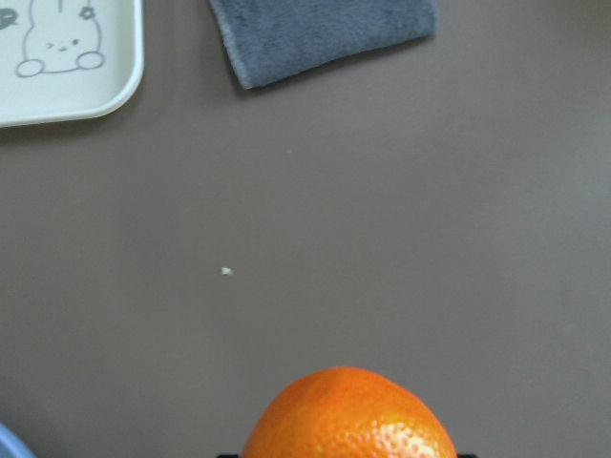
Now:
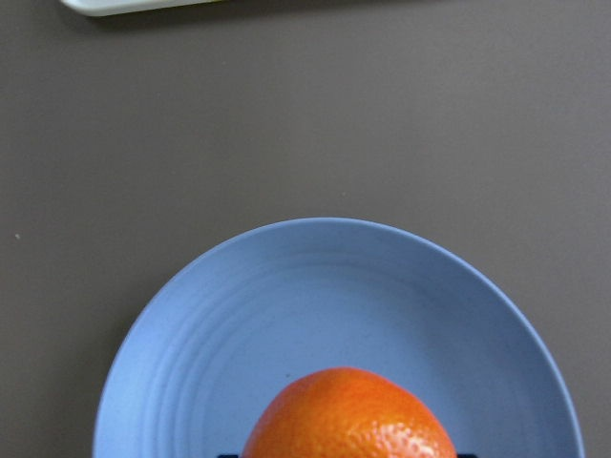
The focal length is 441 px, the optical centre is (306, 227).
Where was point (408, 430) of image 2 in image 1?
moved
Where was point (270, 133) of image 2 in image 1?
out of view
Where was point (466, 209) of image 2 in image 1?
[58, 359]
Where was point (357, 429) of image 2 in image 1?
moved
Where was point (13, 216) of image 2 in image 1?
out of view
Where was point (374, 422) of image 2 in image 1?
moved
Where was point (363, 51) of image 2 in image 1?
out of view
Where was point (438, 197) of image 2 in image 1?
[35, 346]
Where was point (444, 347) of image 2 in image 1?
out of view
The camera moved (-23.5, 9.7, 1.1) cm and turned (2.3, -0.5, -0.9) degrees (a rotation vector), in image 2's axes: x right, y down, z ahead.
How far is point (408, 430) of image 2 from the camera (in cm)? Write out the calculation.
In image 1: it moved, so can't triangulate
Depth ≈ 12.5 cm
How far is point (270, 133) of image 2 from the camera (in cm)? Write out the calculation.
In image 1: out of view, so can't triangulate
Depth ≈ 26.8 cm
